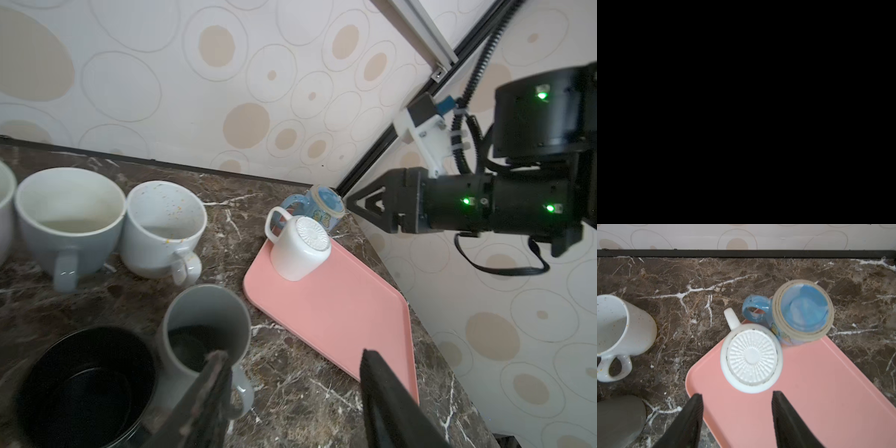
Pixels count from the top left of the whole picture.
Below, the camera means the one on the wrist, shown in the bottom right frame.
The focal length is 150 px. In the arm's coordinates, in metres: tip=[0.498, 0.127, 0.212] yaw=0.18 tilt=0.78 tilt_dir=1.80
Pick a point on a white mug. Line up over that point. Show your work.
White mug: at (751, 360)
Going straight down, the gripper lands at: (739, 382)
Gap right in the image ≈ 0.017 m
Gap up in the image ≈ 0.026 m
Image right, in the arm's axes = (cos(yaw), sin(yaw)) = (cos(0.18), sin(0.18)) = (0.984, 0.179)
Image up, in the arm's axes = (-sin(yaw), cos(yaw)) = (-0.179, 0.984)
Move = gap right · image right + gap up · image up = 0.017 · (0.984, 0.179) + 0.026 · (-0.179, 0.984) = (0.012, 0.029) m
New position = tip + move = (0.498, 0.127) + (0.012, 0.029) = (0.510, 0.156) m
Length of the move = √(0.012² + 0.029²) = 0.031 m
Lined up before moving (within 0.02 m)? 0.031 ≥ 0.02, so no
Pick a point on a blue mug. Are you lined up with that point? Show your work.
Blue mug: at (803, 309)
Going straight down, the gripper lands at: (739, 382)
Gap right in the image ≈ 0.087 m
Gap up in the image ≈ 0.086 m
Image right, in the arm's axes = (cos(yaw), sin(yaw)) = (cos(0.18), sin(0.18)) = (0.984, 0.179)
Image up, in the arm's axes = (-sin(yaw), cos(yaw)) = (-0.179, 0.984)
Move = gap right · image right + gap up · image up = 0.087 · (0.984, 0.179) + 0.086 · (-0.179, 0.984) = (0.070, 0.100) m
New position = tip + move = (0.498, 0.127) + (0.070, 0.100) = (0.568, 0.227) m
Length of the move = √(0.070² + 0.100²) = 0.122 m
Lined up (within 0.02 m)? 0.122 ≥ 0.02, so no
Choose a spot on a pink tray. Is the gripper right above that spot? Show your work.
Pink tray: at (822, 391)
Going straight down, the gripper lands at: (739, 382)
Gap right in the image ≈ 0.152 m
Gap up in the image ≈ -0.023 m
Image right, in the arm's axes = (cos(yaw), sin(yaw)) = (cos(0.18), sin(0.18)) = (0.984, 0.179)
Image up, in the arm's axes = (-sin(yaw), cos(yaw)) = (-0.179, 0.984)
Move = gap right · image right + gap up · image up = 0.152 · (0.984, 0.179) + (-0.023) · (-0.179, 0.984) = (0.154, 0.005) m
New position = tip + move = (0.498, 0.127) + (0.154, 0.005) = (0.652, 0.132) m
Length of the move = √(0.154² + 0.005²) = 0.154 m
Lined up (within 0.02 m)? 0.154 ≥ 0.02, so no
